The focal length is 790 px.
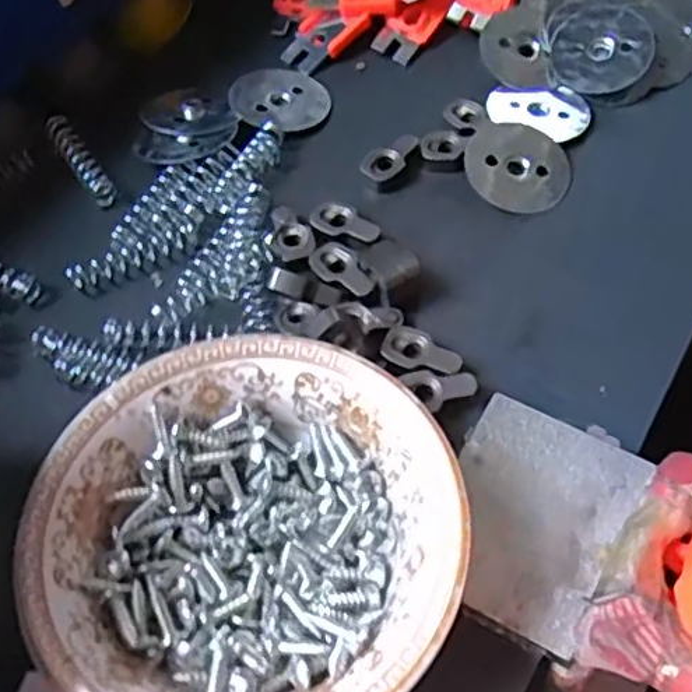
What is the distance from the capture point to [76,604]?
0.219 meters

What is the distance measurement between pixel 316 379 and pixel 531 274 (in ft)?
0.381

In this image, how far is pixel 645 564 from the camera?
225 millimetres

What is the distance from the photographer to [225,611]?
226 millimetres

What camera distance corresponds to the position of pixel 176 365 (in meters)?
0.252

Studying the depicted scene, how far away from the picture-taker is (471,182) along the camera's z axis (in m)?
0.345

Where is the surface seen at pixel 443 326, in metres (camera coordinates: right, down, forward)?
(0.038, -0.008, 0.308)

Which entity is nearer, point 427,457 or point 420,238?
point 427,457

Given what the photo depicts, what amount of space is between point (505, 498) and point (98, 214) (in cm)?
21.1

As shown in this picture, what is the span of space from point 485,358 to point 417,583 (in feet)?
0.348

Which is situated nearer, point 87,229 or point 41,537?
point 41,537

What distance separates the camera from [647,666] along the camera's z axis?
0.693 ft

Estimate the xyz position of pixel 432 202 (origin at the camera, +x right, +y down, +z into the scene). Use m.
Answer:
(0.037, -0.062, 0.343)

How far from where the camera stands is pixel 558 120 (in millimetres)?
363

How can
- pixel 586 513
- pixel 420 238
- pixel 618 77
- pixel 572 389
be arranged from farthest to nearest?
pixel 618 77 > pixel 420 238 > pixel 572 389 > pixel 586 513

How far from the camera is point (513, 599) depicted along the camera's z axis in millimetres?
245

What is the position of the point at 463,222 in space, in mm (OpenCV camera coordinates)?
(50, -52, 335)

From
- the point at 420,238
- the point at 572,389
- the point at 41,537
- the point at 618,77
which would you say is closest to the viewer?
the point at 41,537

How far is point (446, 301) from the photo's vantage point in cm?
31.4

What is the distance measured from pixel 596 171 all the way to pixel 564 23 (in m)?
0.082

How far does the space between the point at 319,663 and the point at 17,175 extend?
0.253m

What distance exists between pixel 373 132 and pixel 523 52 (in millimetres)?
86
